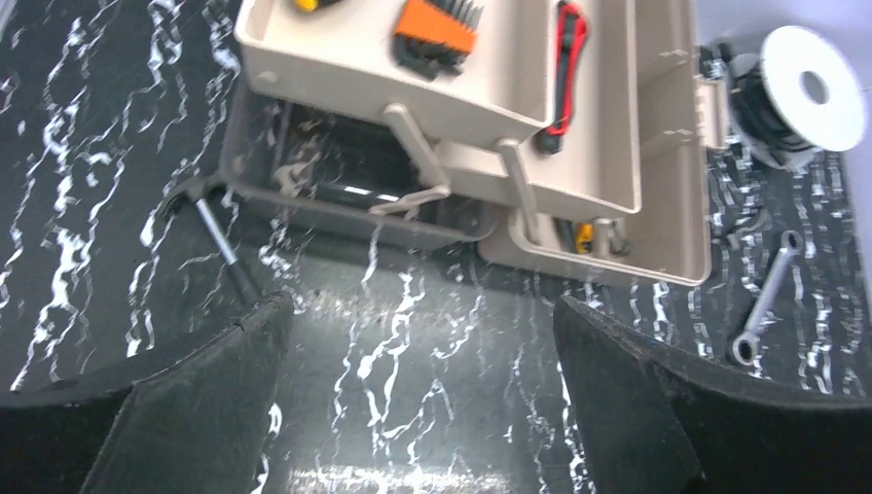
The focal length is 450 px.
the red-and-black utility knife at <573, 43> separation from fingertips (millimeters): 340
